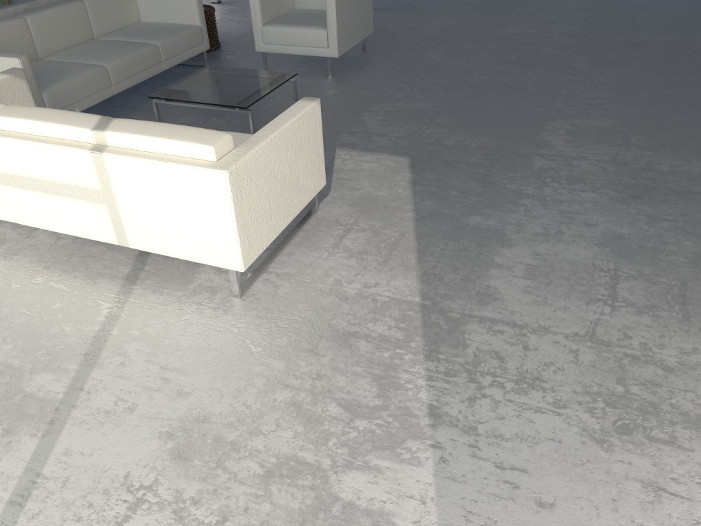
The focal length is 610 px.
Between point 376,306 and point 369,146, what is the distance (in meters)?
1.57

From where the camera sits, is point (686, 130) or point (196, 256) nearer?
point (196, 256)

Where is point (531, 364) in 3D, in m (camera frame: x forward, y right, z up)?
(2.12, 0.63, -0.36)

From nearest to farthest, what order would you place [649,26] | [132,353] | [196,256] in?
[132,353] → [196,256] → [649,26]

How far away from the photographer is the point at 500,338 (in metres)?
2.24

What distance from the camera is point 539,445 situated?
1840mm

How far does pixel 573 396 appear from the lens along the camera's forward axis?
1995 mm

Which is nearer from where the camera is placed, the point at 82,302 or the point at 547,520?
the point at 547,520

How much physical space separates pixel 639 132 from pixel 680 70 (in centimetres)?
139

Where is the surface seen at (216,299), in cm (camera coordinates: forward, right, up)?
(251, -55, -15)

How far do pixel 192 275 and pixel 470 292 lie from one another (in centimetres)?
120

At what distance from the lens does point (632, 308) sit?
7.71 ft

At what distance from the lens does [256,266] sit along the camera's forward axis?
2697 millimetres

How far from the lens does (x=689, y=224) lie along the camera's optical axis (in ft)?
9.31

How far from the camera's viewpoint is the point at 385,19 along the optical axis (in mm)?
6437

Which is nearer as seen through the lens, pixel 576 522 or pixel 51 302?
pixel 576 522

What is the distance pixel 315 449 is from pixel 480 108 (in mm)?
3006

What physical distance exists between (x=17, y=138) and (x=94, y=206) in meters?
0.41

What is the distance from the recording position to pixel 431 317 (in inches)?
92.8

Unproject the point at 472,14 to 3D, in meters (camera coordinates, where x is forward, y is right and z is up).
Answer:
(6.48, 1.30, 2.66)

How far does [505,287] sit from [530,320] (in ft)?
0.71

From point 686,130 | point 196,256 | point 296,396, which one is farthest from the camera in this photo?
point 686,130

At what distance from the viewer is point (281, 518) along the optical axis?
1673 millimetres
